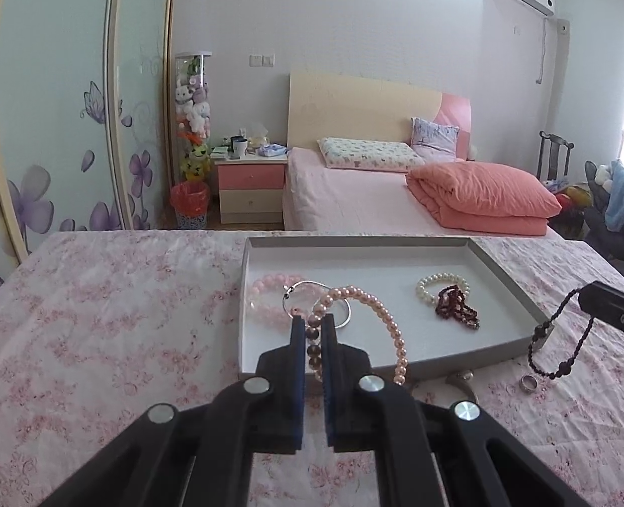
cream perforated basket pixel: no cream perforated basket visible
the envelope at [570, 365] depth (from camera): no envelope in this image
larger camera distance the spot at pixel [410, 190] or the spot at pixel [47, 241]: the spot at pixel [410, 190]
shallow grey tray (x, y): [496, 272]
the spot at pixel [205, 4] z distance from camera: 1.55 metres
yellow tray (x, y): no yellow tray in view
